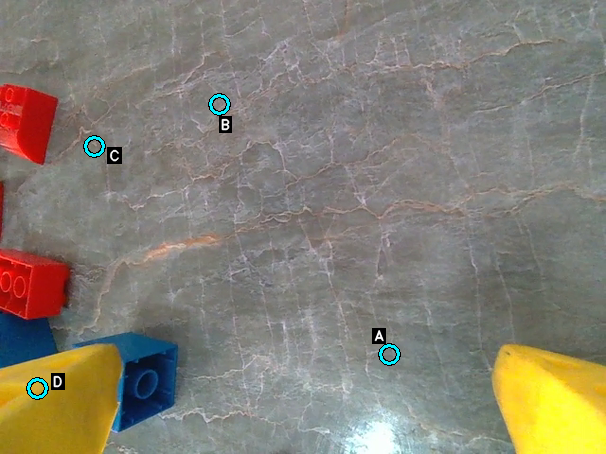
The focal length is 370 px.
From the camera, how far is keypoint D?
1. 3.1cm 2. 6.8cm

2

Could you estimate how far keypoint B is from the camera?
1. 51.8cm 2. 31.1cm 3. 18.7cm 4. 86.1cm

3

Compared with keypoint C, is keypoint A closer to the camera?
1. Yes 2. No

1

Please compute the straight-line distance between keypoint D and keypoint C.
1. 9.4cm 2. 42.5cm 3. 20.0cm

3

